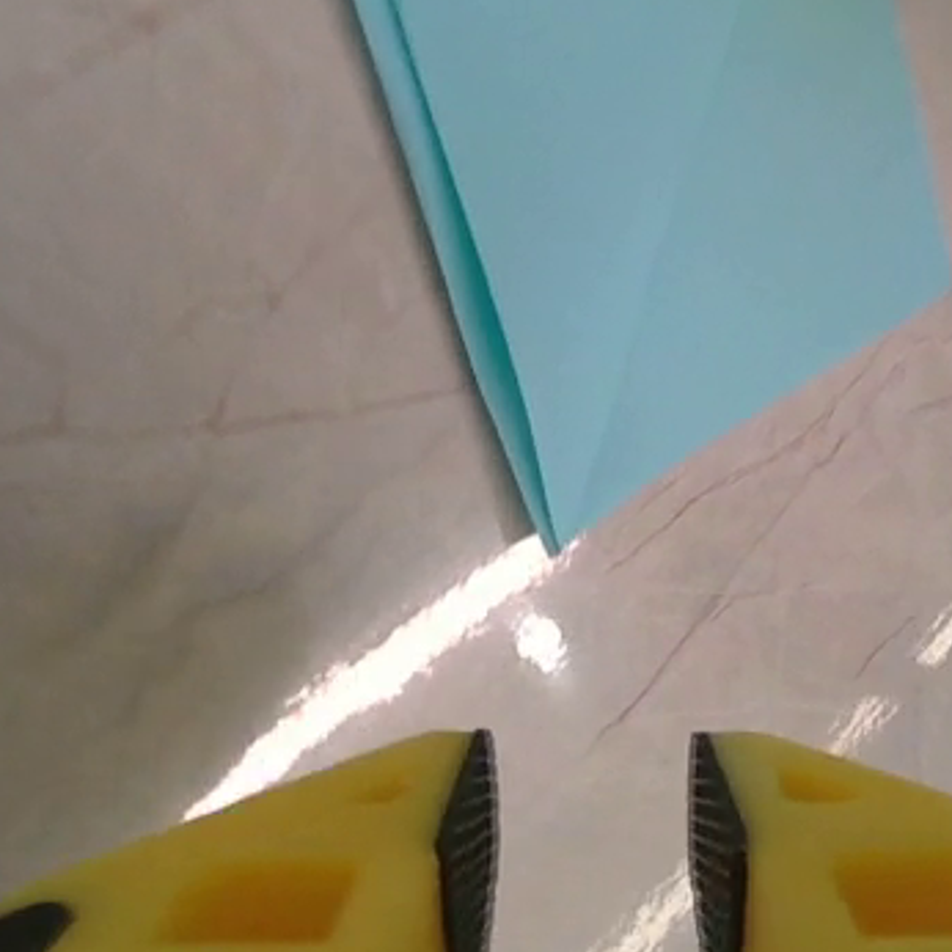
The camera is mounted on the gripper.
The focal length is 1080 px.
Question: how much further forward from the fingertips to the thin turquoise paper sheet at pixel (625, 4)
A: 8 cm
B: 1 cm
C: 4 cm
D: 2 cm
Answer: A

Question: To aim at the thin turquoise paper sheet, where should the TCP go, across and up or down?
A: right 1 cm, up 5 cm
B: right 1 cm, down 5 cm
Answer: A

